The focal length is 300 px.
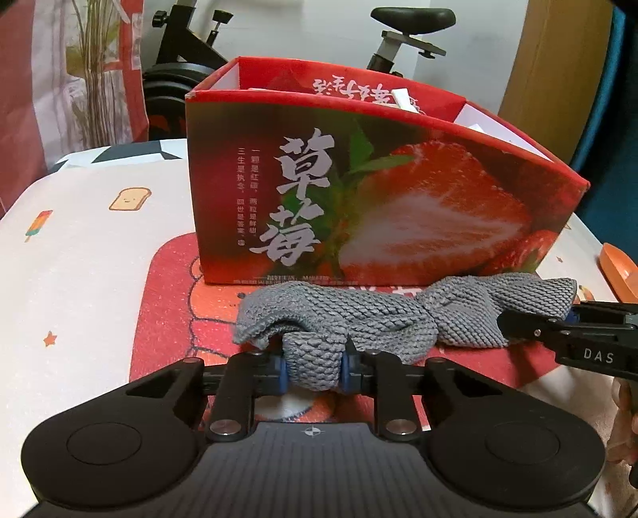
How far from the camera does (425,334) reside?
6.41 inches

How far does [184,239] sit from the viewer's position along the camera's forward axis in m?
0.230

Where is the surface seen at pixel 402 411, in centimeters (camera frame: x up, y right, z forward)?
(-3.6, 2.3, 6.7)

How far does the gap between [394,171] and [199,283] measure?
148 mm

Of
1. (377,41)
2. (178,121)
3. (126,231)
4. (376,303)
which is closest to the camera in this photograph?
(376,303)

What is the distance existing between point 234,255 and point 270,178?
5.8cm

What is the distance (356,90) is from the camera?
0.308m

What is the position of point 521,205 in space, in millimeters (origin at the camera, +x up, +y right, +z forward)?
(47, 152, 175)

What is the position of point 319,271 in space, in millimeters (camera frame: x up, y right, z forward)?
(-2, 4, 200)

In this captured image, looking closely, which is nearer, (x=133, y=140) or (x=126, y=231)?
(x=126, y=231)

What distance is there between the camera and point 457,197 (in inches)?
6.56

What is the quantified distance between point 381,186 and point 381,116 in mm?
41

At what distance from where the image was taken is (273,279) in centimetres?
20.1

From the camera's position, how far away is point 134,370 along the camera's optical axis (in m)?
0.145

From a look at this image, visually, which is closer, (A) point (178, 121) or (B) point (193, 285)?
(B) point (193, 285)

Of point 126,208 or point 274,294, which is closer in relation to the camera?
point 274,294

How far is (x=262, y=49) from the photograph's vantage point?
83.6 cm

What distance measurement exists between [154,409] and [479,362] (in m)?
0.204

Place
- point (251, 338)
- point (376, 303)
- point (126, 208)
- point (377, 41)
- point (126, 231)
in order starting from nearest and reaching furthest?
point (251, 338)
point (376, 303)
point (126, 231)
point (126, 208)
point (377, 41)

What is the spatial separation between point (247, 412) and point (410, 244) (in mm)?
157

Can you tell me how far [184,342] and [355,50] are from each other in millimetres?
1133

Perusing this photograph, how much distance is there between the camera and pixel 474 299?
190mm

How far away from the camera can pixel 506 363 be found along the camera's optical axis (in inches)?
7.25
